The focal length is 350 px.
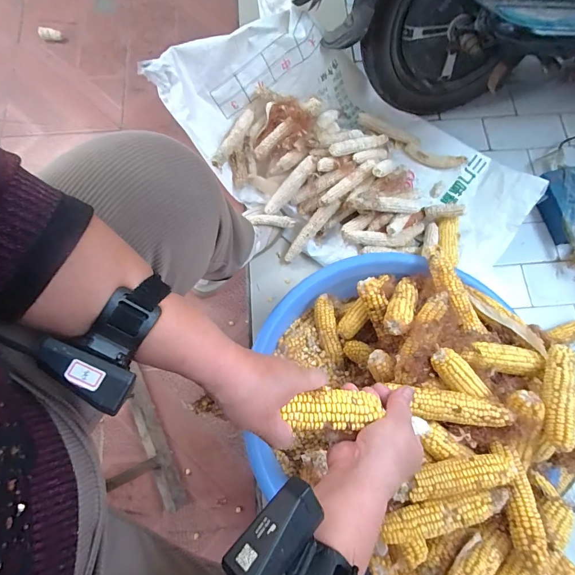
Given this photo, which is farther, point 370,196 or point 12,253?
point 370,196

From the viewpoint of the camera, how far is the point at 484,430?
17.27 inches

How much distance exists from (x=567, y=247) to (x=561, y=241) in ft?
0.096

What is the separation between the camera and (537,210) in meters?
0.796

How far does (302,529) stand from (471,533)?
334 mm

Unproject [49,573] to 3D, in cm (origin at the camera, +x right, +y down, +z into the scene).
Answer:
(-15.4, 18.5, 21.9)

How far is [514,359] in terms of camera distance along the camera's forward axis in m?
0.483

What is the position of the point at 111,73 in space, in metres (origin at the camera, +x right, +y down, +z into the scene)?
(-0.457, -0.554, 0.905)

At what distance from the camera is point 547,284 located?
0.764 meters

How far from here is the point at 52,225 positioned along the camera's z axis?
0.771ft

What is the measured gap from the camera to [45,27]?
930mm

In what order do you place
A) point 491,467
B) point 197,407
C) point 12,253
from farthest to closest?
1. point 491,467
2. point 197,407
3. point 12,253

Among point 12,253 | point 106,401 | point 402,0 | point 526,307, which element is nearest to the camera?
point 12,253

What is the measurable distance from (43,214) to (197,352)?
142 mm

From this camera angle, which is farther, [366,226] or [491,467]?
[366,226]

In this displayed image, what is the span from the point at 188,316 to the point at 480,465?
1.277ft

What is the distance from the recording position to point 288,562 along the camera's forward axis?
0.722ft

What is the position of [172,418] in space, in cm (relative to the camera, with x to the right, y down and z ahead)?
(-22.6, 25.7, 66.8)

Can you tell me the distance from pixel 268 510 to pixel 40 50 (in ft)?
4.046

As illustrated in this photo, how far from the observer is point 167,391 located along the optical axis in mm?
687

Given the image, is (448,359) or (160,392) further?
(160,392)

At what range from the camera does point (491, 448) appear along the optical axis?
1.438 feet

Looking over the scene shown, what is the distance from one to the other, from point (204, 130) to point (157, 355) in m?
0.607
